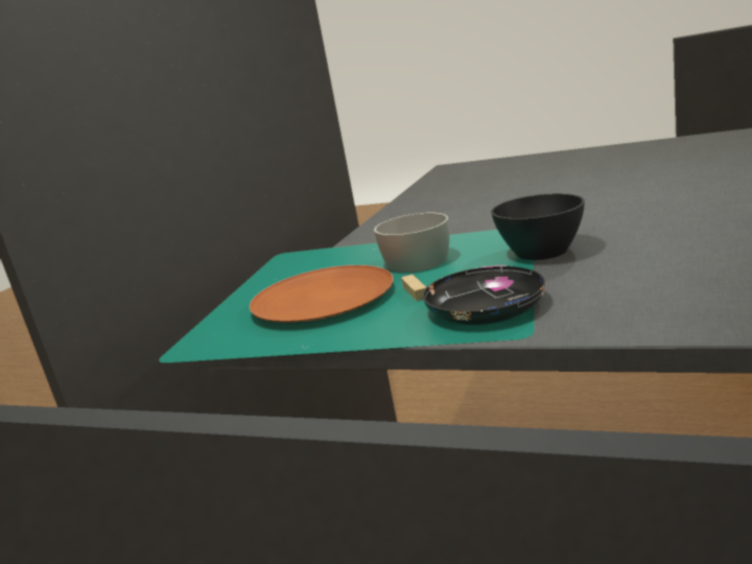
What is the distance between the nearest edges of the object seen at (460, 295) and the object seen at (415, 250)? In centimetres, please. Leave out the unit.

10.5

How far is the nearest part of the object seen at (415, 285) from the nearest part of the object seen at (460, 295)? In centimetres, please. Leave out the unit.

1.6

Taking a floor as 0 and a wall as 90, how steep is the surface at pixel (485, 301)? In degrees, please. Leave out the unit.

0

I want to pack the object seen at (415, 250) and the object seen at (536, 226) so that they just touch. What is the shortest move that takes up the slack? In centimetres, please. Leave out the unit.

6.8

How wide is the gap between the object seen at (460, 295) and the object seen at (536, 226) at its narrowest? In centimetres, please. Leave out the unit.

7.0

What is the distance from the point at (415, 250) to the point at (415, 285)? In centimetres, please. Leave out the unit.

9.9

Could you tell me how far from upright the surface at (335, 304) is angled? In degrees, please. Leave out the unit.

90

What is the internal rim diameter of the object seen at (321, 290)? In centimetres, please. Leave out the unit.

20.4

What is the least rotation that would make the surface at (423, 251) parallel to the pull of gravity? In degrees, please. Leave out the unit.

9

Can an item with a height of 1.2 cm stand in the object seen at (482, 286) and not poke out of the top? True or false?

True

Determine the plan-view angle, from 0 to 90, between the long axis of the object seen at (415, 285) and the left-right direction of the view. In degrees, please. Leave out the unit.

76

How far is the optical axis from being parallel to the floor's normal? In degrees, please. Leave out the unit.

71

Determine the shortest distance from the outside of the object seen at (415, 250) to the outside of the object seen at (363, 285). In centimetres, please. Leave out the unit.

1.9

